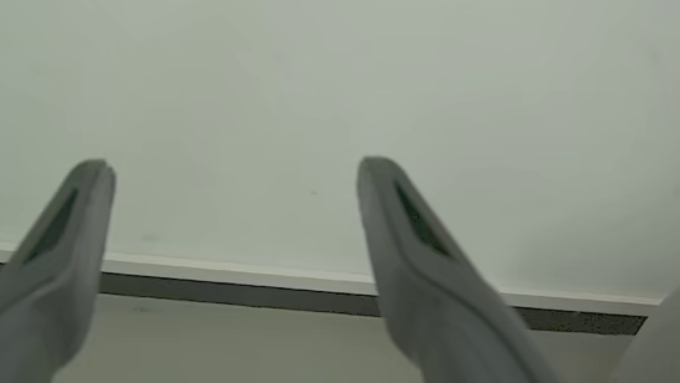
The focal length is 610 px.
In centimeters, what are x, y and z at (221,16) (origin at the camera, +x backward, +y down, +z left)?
(-57.6, -17.1, 11.4)

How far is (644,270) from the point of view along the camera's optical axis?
3.006ft

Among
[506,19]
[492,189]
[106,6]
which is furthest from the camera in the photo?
[492,189]

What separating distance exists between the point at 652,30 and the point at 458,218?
295mm

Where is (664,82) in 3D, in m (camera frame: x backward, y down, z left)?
(-0.739, -0.124, -0.357)

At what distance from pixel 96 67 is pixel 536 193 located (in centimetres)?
53.6

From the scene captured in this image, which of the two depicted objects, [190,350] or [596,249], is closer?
[190,350]

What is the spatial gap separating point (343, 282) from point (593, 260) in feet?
1.09

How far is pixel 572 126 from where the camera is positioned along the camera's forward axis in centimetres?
74.7

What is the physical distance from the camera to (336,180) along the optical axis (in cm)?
72.2

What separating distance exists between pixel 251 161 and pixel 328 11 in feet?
0.62

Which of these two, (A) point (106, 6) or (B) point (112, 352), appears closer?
(A) point (106, 6)

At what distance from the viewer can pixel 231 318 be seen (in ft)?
2.53

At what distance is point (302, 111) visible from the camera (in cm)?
65.8

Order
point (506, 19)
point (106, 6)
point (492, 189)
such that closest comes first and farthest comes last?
point (106, 6) < point (506, 19) < point (492, 189)

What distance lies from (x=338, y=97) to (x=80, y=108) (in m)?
0.28

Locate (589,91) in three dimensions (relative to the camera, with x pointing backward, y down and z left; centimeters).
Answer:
(-72.5, -11.3, -27.2)

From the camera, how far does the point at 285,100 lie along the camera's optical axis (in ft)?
2.12

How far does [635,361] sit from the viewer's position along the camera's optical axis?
0.68 meters

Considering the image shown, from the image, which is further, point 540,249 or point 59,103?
point 540,249

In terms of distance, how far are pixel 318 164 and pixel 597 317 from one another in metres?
0.47

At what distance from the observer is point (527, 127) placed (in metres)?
0.73

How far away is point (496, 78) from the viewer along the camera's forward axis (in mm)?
688
